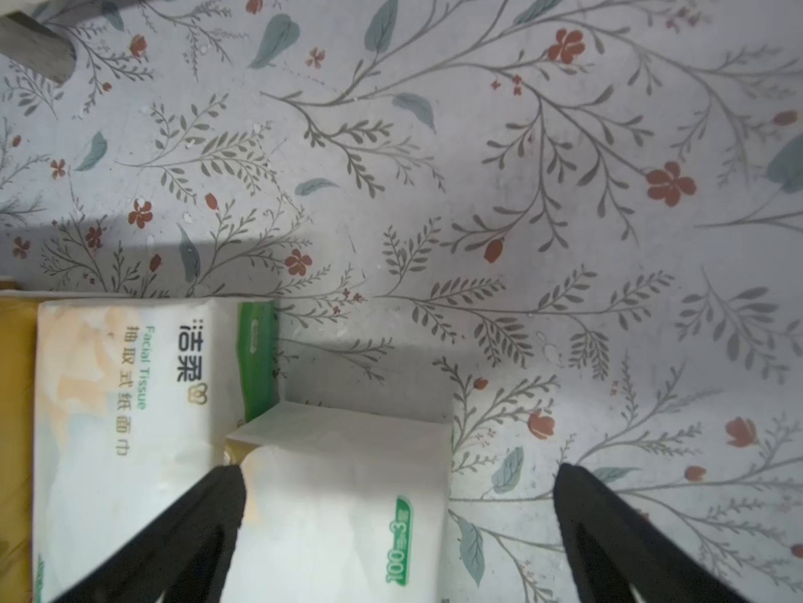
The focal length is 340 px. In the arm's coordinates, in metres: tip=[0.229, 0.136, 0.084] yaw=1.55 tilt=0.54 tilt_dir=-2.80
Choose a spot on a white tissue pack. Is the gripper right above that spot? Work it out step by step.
White tissue pack: at (347, 476)
Going straight down, the gripper lands at: (420, 437)
Offset right in the picture ≈ -0.024 m
Offset up in the picture ≈ -0.008 m
Picture right, in the arm's axes = (cos(yaw), sin(yaw)) = (cos(1.55), sin(1.55)) = (0.021, 1.000)
Picture up, in the arm's axes = (-sin(yaw), cos(yaw)) = (-1.000, 0.021)
Move = offset right * picture right + offset up * picture up = -0.024 * (0.021, 1.000) + (-0.008) * (-1.000, 0.021) = (0.007, -0.024) m
Target = tip + move = (0.229, 0.136) + (0.007, -0.024) = (0.236, 0.112) m
Length of the move = sqrt(0.007^2 + (-0.024)^2) = 0.025 m
Lined up (within 0.02 m)? 0.025 >= 0.02, so no
